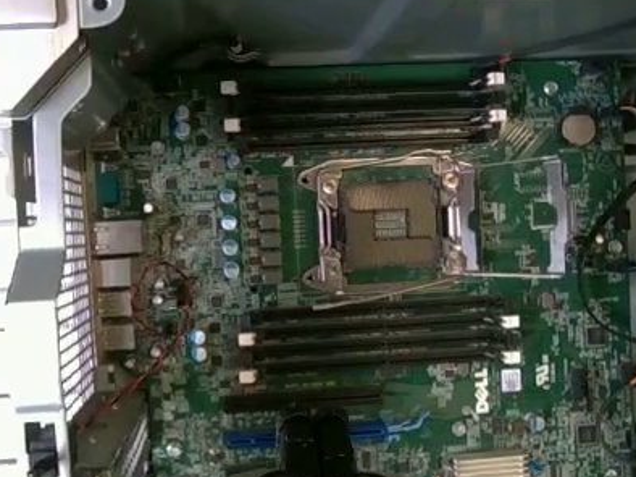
Prompt: Check: the surface at (241, 351) nearer than 8 inches to camera?
Response: no

Prompt: camera to the long black memory sockets at (381, 337) distance pls
(in inches) Just the number.
Response: 14.4

Prompt: From the camera, how far is the motherboard at (396, 257), in inches? Just the number.
Response: 14.4

Prompt: camera distance: the surface at (126, 232) less than the surface at (518, 363)?
Response: yes

Prompt: Estimate the true distance between the motherboard at (396, 257) and the long black memory sockets at (381, 337). (in inches) Just the number.
Response: 1.8

